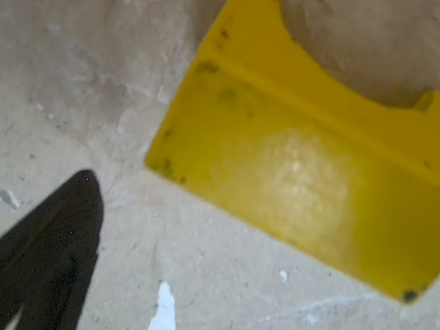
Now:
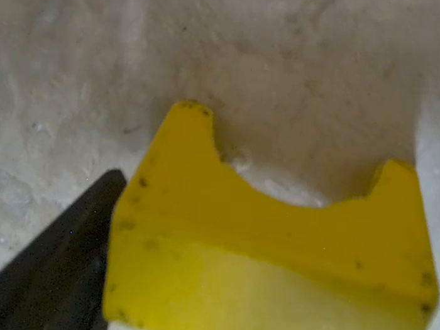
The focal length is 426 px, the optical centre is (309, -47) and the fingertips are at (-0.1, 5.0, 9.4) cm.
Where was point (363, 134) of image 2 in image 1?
out of view
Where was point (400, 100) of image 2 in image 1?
out of view
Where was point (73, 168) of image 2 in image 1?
[151, 52]
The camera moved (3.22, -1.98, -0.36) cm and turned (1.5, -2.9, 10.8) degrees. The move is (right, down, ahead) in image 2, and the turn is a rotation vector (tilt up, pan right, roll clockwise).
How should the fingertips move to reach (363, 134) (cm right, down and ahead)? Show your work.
Same point in image 1: out of view, so can't triangulate
Depth ≈ 9.8 cm
Right of the camera ≈ 1.2 cm
Down from the camera ≈ 3.9 cm
Offset = (right, down, depth) − fingertips = (1.2, 3.9, 9.8) − (-0.1, 5.0, 9.4) = (1.3, -1.1, 0.4) cm
If I closed now, would that point be between the fingertips? maybe
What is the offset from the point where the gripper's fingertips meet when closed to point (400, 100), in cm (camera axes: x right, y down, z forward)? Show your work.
Same point in image 1: out of view, so can't triangulate
Depth ≈ 9.4 cm
Right of the camera ≈ 2.0 cm
Down from the camera ≈ 3.1 cm
Offset = (right, down, depth) − fingertips = (2.0, 3.1, 9.4) − (-0.1, 5.0, 9.4) = (2.1, -1.9, 0.0) cm
If I closed now, would that point be between the fingertips? maybe
